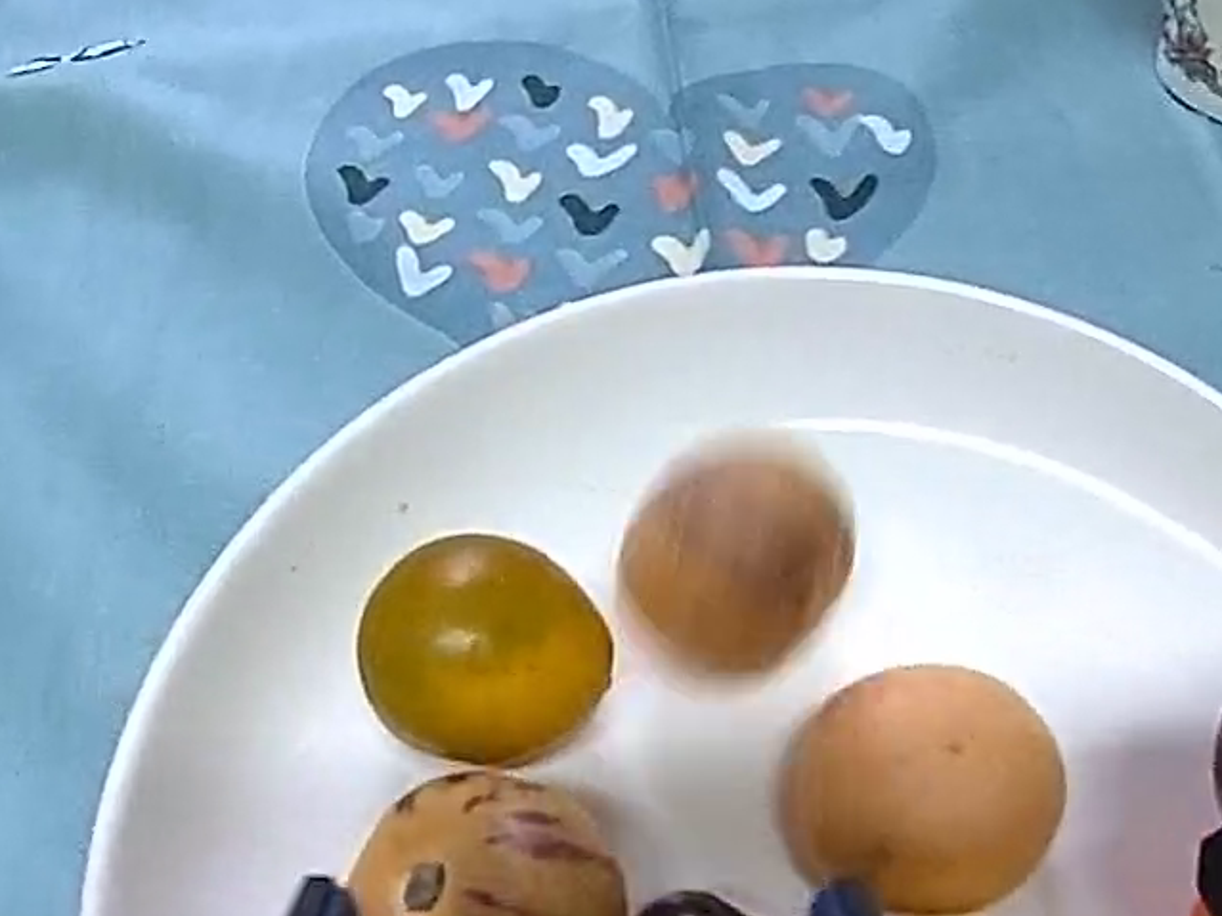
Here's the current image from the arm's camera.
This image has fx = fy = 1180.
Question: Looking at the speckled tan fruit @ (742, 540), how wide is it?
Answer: Around 4.1 cm.

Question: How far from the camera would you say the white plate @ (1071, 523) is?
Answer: Around 22.3 cm.

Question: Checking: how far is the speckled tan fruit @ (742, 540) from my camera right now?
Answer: Around 18.9 cm.

